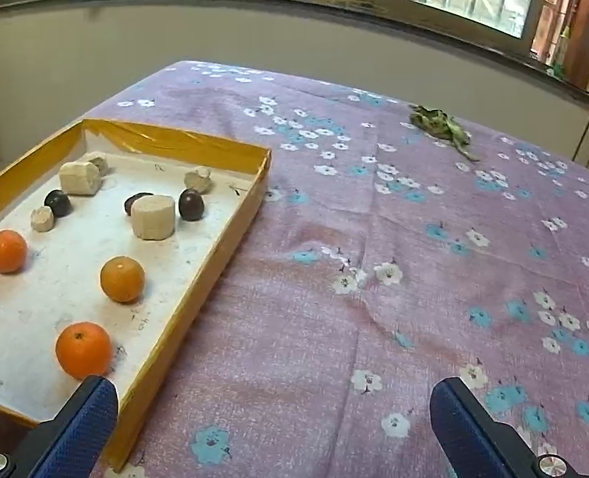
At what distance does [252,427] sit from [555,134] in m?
1.525

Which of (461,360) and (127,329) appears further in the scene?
(461,360)

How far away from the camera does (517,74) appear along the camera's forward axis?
115.8 centimetres

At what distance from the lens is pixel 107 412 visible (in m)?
0.094

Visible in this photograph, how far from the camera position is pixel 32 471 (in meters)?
0.058

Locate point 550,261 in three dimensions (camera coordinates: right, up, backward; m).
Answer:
(0.294, -0.021, -0.393)

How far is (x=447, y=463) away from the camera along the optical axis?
0.202 m

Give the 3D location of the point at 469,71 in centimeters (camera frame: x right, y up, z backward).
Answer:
(59.7, 57.5, -119.3)

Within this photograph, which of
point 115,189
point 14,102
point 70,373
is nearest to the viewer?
point 70,373

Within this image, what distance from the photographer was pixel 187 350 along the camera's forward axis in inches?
9.50

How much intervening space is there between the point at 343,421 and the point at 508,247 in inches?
11.38

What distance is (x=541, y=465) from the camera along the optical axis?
0.065m

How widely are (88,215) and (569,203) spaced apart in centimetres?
65.9

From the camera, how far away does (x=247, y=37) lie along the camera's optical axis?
125.6cm

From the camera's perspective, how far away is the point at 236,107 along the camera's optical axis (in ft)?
1.790

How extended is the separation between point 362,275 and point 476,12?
140.0 centimetres

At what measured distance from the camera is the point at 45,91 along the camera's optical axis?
4.748 ft

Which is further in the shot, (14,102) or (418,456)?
(14,102)

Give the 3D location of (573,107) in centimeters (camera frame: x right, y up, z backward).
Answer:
(102.8, 50.0, -116.3)

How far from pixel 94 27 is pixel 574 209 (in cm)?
161.7

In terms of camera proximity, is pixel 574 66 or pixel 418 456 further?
pixel 574 66

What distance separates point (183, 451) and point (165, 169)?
299 mm

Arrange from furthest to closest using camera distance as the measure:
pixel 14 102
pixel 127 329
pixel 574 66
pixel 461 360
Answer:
pixel 14 102, pixel 574 66, pixel 461 360, pixel 127 329
